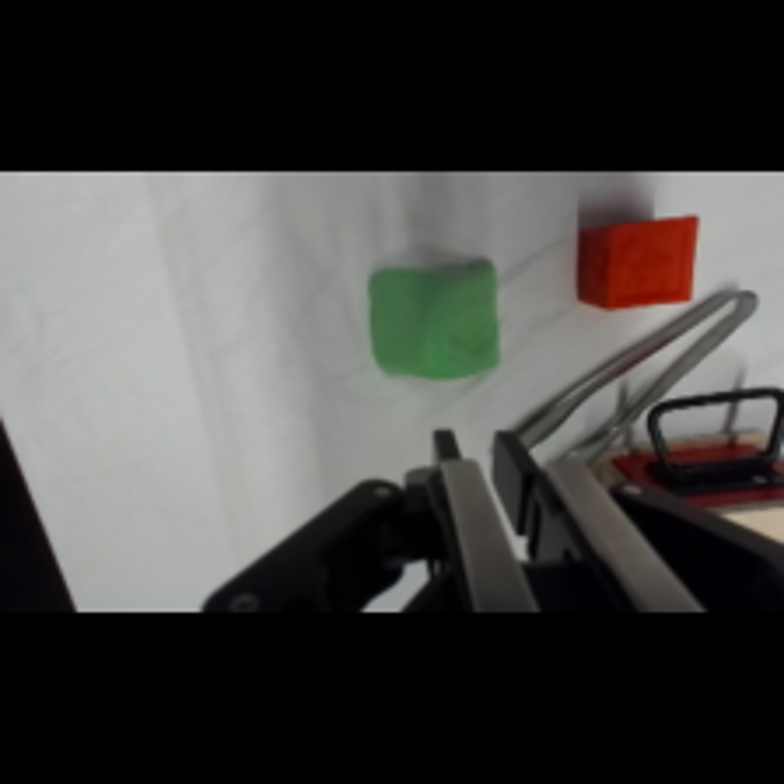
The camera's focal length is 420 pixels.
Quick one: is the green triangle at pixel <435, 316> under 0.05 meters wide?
no
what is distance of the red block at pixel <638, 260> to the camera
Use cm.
That's 28.2 centimeters.
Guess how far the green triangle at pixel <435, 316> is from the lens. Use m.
It's roughly 0.294 meters from the lens.
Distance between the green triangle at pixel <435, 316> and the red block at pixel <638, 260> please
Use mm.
approx 139 millimeters
